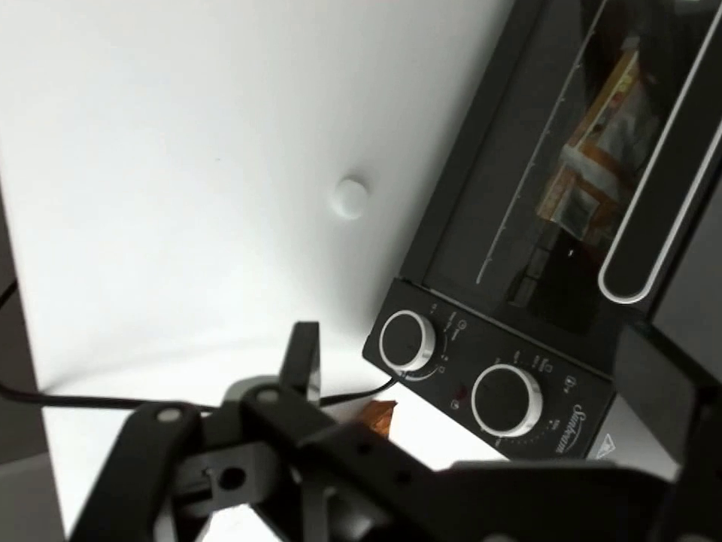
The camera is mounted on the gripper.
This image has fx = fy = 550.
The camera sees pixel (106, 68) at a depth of 305 millimeters.
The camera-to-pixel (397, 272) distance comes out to 448 millimeters.
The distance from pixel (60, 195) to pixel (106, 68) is 75 millimeters.
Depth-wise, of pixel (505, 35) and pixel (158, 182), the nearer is pixel (158, 182).
